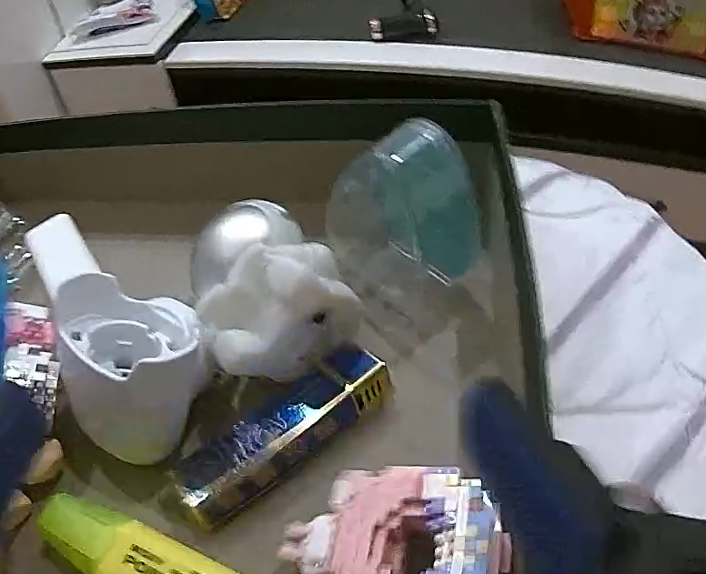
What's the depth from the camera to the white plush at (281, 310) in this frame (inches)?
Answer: Close to 7 inches.
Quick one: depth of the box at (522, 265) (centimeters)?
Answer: I'd estimate 17 centimeters.
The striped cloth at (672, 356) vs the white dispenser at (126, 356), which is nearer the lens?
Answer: Closer: the white dispenser
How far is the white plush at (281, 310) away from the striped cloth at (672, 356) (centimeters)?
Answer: Best guess: 15 centimeters.
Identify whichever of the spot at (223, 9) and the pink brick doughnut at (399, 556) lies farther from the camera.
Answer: The spot at (223, 9) is the more distant one.
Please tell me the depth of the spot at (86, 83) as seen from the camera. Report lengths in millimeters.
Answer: Roughly 1023 millimeters.
